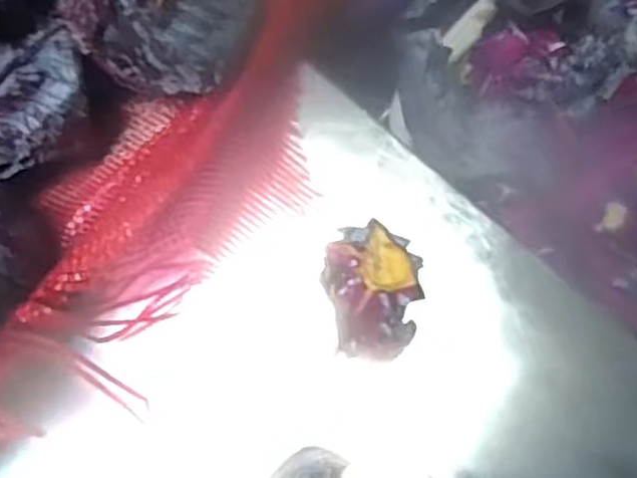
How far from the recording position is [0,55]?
1.386ft

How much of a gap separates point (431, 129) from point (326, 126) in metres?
0.22

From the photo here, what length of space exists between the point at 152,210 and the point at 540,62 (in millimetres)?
390

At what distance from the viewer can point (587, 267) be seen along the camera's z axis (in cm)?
58.6

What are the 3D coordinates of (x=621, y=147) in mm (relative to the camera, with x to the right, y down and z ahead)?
(244, -74, 600)

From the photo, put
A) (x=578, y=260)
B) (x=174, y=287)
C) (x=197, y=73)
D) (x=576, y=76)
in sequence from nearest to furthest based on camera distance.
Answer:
(x=197, y=73)
(x=174, y=287)
(x=578, y=260)
(x=576, y=76)

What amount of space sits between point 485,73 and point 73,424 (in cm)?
45.6

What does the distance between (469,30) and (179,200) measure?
393mm

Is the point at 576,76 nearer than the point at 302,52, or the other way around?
the point at 302,52

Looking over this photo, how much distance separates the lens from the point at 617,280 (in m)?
0.56

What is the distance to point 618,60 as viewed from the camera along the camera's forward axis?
0.66 meters

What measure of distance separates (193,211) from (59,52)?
0.378 ft

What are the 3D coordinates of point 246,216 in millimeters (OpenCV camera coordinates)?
(-46, -14, 490)

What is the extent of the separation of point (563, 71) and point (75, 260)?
44.4cm

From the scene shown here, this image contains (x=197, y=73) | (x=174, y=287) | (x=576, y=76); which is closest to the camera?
(x=197, y=73)

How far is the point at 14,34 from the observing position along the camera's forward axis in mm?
425

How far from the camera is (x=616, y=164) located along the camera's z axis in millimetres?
600

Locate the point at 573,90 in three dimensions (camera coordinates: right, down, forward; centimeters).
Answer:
(22.5, -13.1, 65.9)

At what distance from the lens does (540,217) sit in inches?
24.65

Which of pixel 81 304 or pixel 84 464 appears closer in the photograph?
pixel 81 304

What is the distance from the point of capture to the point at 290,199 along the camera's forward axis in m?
0.49

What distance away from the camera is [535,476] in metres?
0.45
